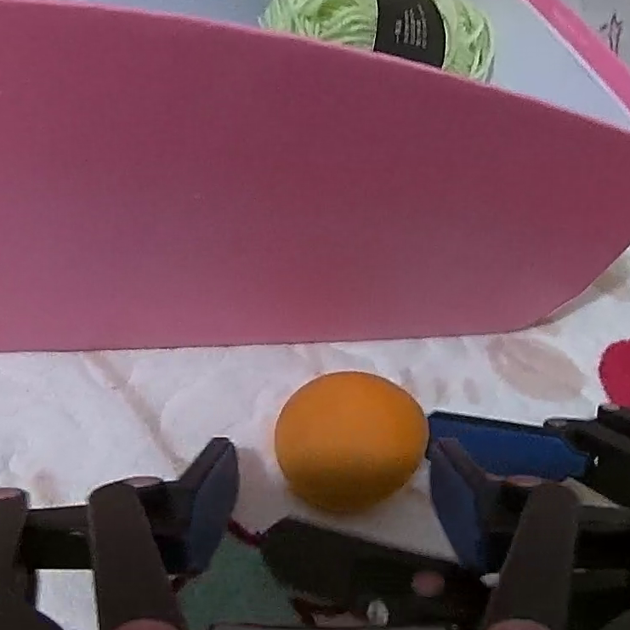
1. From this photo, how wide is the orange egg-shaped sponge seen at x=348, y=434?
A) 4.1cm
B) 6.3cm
A)
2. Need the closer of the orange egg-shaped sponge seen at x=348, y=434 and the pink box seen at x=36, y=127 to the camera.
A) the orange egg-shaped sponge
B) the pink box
B)
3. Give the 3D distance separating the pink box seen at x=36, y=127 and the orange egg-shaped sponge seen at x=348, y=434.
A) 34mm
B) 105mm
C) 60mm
B)
